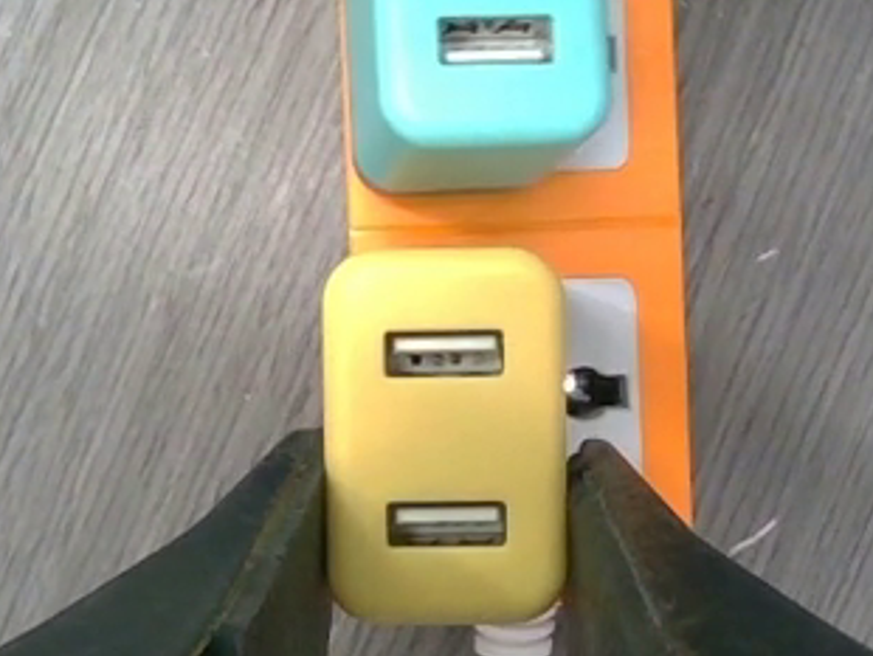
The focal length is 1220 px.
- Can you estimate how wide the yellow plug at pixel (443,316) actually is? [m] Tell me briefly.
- roughly 0.026 metres
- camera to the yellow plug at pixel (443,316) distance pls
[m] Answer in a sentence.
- It's about 0.129 metres away.
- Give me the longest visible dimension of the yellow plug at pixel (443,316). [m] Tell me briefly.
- Around 0.040 metres, longest side.
